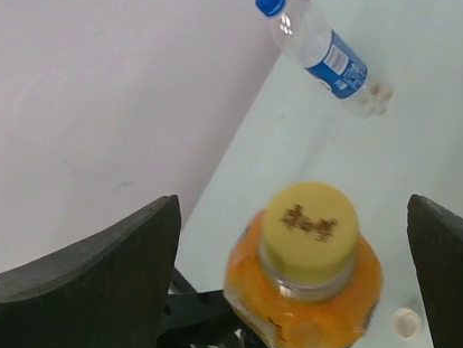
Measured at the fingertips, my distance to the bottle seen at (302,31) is 383 millimetres.
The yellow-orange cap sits 20 millimetres from the gripper's fingertips.
